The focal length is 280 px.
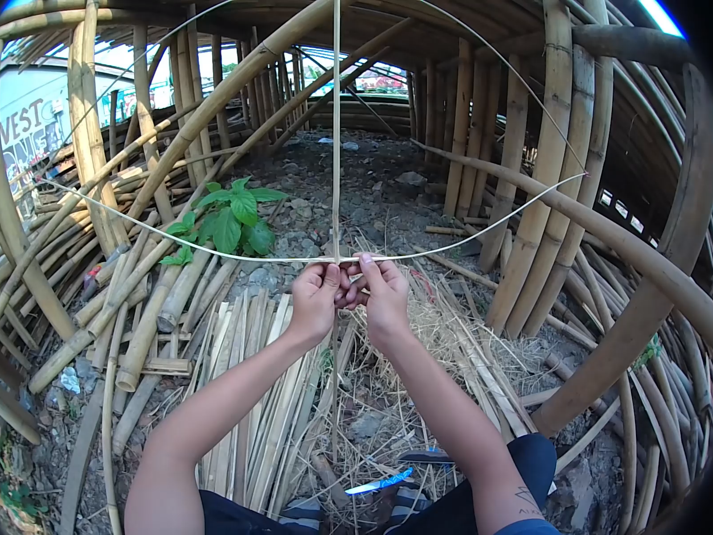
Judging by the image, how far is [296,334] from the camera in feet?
1.091

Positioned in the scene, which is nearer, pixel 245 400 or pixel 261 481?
pixel 245 400

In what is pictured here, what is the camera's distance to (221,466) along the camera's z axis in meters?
0.490

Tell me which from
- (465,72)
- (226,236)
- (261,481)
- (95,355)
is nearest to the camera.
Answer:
(261,481)

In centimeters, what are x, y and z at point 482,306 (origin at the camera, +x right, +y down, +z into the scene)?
(53.9, 16.2, 107.5)

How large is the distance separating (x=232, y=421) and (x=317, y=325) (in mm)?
165

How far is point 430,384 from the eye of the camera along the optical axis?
1.029 ft

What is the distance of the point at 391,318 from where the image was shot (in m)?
0.325

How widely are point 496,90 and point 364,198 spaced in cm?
115.3

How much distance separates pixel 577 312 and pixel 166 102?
407.20 inches

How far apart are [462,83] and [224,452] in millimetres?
1922

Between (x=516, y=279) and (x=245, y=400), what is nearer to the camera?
(x=245, y=400)

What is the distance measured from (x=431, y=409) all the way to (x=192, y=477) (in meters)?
0.309

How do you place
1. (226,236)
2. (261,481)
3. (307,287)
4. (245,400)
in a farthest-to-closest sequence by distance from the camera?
1. (226,236)
2. (261,481)
3. (307,287)
4. (245,400)

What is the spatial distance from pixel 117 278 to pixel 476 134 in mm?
1914

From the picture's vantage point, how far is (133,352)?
1.968 ft

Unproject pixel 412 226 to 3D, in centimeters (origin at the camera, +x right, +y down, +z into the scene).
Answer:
(32.9, -23.7, 157.0)

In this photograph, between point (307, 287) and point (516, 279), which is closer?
point (307, 287)

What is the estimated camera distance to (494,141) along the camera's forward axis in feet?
4.526

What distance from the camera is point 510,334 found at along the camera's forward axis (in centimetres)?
92.5

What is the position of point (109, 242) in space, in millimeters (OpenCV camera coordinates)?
(-1202, -136, 931)

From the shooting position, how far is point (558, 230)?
2.208 ft

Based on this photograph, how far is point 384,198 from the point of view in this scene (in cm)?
185.5
